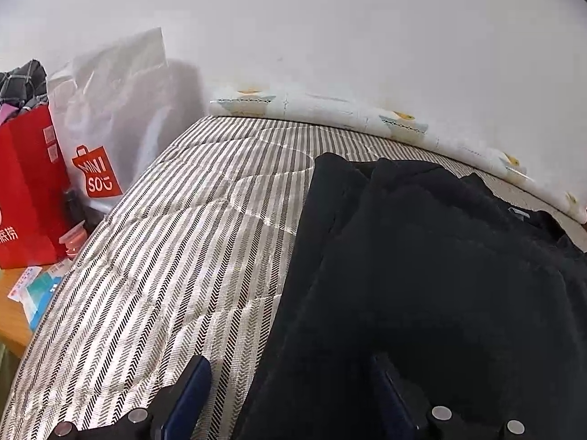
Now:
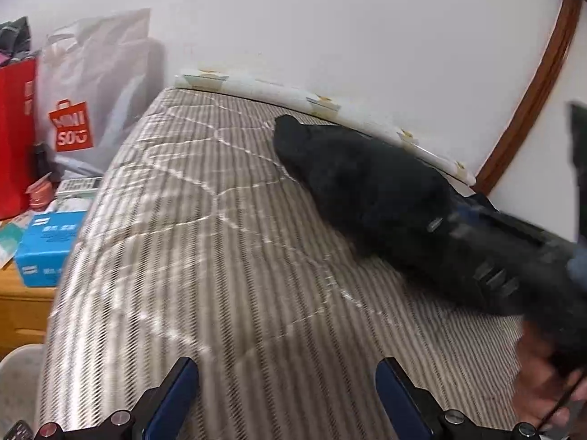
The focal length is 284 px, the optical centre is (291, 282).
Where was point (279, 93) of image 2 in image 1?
[344, 112]
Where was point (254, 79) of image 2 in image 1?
[310, 97]
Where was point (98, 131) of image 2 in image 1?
[123, 177]
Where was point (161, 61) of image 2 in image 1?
[194, 85]
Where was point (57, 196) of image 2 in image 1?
hidden
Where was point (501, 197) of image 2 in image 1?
out of view
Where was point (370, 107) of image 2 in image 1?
[464, 126]
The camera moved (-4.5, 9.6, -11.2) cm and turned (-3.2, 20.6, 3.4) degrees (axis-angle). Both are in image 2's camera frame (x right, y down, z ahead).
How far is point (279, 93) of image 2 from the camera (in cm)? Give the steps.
Same point in image 1: (344, 112)
Lens distortion: too large to triangulate
Estimated depth ≈ 47.2 cm
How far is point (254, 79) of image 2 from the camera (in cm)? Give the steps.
Same point in image 1: (310, 97)
Lens distortion: too large to triangulate
Estimated depth ≈ 45.3 cm
